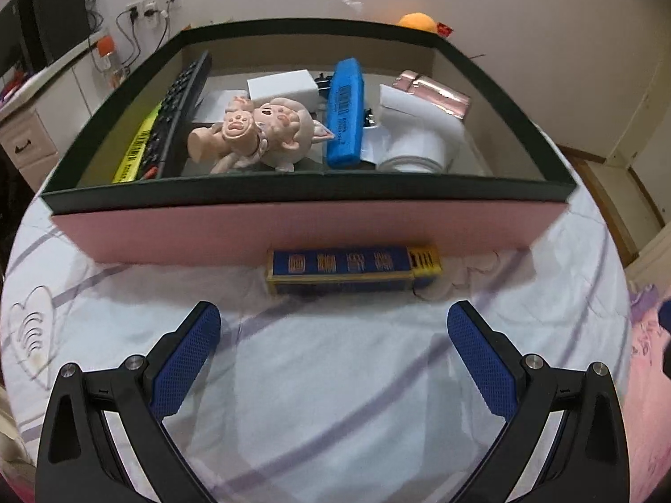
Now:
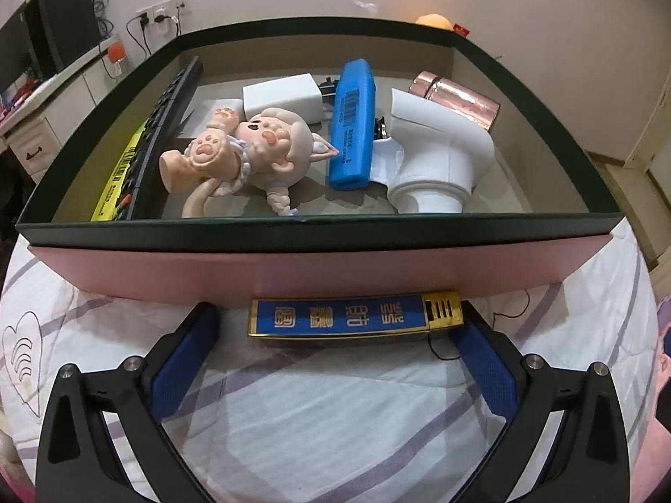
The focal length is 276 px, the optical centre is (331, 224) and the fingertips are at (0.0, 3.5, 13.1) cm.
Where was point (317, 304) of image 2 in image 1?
[322, 252]
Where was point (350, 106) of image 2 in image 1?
[344, 99]
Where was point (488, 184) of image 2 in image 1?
[461, 165]
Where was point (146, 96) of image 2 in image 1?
[155, 86]
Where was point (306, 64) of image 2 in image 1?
[302, 61]
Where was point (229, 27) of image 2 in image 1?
[233, 24]
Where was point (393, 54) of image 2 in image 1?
[380, 54]
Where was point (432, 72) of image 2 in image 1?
[414, 70]
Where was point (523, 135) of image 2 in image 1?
[493, 125]
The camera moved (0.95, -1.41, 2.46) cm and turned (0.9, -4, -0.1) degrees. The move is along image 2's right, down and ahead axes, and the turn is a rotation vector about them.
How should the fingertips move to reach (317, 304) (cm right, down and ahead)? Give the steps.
Match in image 1: (322, 252)
Lens distortion: small
Without the rotation = (322, 252) rotated by (-0.9, 4, 0.1) degrees = (341, 256)
Disparity in y = 256 - 304 = -48 px
Pixels from centre = 256 - 224 = 32 px
Depth = (focal length · move down - pixels from centre · move ahead) / disparity = (276 · (-1.41) - 32 · 2.46) / (-48) = (-389.16 - 78.72) / (-48) = -467.88 / (-48) = 9.7 cm
Right of the camera = (x - centre x) · depth / focal length = (317 - 331) · 9.7 / 276 = -0.5 cm
Down from the camera = (y - centre y) · depth / focal length = (304 - 224) · 9.7 / 276 = 2.8 cm
From the fingertips = (right, down, depth) - fingertips = (-0.5, 2.8, 9.7) - (0.0, 3.5, 13.1) = (-0.5, -0.7, -3.4) cm
Would the fingertips close on that exact spot? maybe
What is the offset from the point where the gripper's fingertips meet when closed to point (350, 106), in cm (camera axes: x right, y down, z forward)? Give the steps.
Match in image 1: (344, 99)
Lens distortion: small
Without the rotation = (344, 99) rotated by (-0.9, 4, 0.1) degrees = (363, 104)
Disparity in x = 363 - 350 = 13 px
Pixels from centre = 363 - 331 = 32 px
Depth = (focal length · move right - pixels from centre · move ahead) / disparity = (276 · 0.95 - 32 · 2.46) / 13 = (262.2 - 78.72) / 13 = 183.48 / 13 = 14.1 cm
Right of the camera ≈ 1.1 cm
Down from the camera ≈ -6.4 cm
From the fingertips = (right, down, depth) - fingertips = (1.1, -6.4, 14.1) - (0.0, 3.5, 13.1) = (1.1, -9.9, 1.0) cm
Would the fingertips close on that exact spot? no
